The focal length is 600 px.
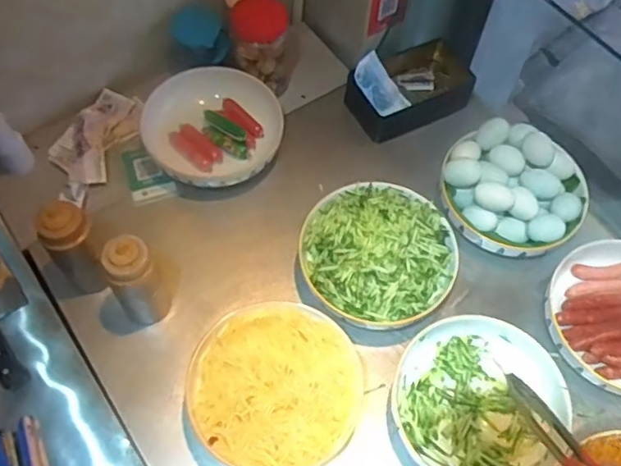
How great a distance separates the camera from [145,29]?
38.71 inches

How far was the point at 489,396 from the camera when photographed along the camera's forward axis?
0.816m

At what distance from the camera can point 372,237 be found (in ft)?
2.730

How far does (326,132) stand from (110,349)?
48.3 cm

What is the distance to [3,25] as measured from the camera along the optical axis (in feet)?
2.850

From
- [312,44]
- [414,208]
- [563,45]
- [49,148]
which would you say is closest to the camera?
[414,208]

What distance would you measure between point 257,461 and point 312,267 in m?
0.272

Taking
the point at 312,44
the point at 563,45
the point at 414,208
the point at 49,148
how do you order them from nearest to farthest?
the point at 414,208, the point at 49,148, the point at 312,44, the point at 563,45

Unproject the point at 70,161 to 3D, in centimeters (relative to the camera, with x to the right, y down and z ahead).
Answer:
(-37.4, -11.2, 94.3)

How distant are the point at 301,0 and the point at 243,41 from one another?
221mm

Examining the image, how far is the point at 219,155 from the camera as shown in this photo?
0.972 metres

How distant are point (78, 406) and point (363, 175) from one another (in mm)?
555

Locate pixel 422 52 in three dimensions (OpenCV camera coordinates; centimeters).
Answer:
(20.4, -33.0, 109.5)

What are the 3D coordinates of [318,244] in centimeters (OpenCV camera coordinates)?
(1.2, 1.6, 86.1)

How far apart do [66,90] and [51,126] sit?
0.212 feet

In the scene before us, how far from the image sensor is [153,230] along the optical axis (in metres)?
0.895

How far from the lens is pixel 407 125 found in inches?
40.33

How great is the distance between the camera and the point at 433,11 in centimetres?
110.8

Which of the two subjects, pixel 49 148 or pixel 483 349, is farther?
pixel 49 148

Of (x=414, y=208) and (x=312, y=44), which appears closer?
(x=414, y=208)

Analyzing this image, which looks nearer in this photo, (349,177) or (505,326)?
(505,326)

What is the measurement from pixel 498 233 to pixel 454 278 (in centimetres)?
10.7

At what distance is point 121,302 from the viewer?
81.9 centimetres
